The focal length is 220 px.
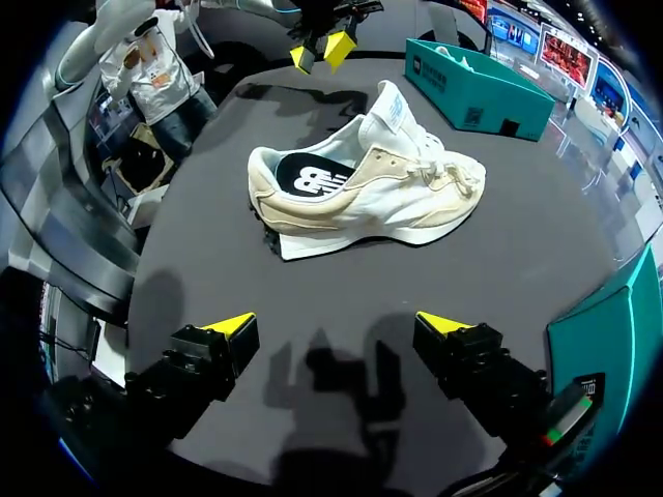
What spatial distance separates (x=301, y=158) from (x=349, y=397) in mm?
242

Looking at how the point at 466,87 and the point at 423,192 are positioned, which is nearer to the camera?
the point at 423,192

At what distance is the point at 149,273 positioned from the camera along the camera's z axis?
258mm

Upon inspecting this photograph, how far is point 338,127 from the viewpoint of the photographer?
15.27 inches

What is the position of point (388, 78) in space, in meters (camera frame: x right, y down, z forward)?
(0.165, -0.499, 0.538)

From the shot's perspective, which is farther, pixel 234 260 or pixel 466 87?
pixel 466 87

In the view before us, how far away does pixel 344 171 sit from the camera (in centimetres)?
23.1

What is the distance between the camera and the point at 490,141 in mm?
347

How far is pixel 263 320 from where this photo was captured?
21.7 cm

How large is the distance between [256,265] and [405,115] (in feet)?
0.742

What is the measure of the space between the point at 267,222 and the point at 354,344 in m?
0.150

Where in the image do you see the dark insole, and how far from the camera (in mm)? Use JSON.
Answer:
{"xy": [309, 174], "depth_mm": 215}

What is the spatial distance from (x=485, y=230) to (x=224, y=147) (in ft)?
1.651

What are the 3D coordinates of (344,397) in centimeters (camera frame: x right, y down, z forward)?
(0.8, 15.3, 17.1)

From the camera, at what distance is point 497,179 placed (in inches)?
11.46

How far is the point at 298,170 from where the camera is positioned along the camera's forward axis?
0.211 meters

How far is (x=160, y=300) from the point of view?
23.4cm

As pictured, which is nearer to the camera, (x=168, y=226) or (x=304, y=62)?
(x=304, y=62)
